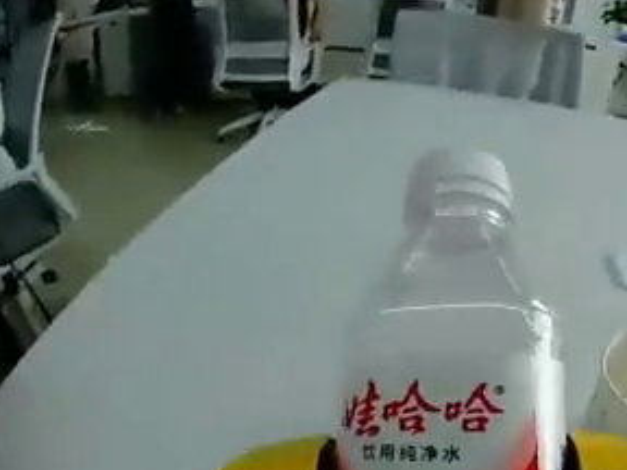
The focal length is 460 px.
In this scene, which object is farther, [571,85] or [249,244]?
[571,85]

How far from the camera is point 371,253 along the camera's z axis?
392mm

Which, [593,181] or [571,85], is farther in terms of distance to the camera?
[571,85]

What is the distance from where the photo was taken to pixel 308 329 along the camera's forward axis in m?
0.319

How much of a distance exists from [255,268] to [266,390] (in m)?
0.128

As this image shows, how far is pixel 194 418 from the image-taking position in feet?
0.847

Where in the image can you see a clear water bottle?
(447, 397)

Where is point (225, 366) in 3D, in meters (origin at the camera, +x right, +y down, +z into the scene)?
(-0.061, 0.085, 0.293)

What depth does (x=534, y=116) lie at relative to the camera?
0.738 m

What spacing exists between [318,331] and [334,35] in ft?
15.516

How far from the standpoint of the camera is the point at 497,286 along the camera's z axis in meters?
0.095

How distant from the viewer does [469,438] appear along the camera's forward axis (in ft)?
0.242

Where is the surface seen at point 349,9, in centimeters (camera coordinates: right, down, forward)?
(24.7, -226.0, 427.2)

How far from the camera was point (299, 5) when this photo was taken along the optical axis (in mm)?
2242

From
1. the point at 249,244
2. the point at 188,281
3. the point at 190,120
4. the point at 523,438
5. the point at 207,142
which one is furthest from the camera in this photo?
the point at 190,120

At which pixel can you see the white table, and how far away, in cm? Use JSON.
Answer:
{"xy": [284, 286], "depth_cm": 36.3}

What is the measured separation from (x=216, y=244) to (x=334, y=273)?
115 millimetres

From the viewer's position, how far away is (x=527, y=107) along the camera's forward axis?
77.7 cm

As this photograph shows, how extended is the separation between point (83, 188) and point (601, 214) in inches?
101.01
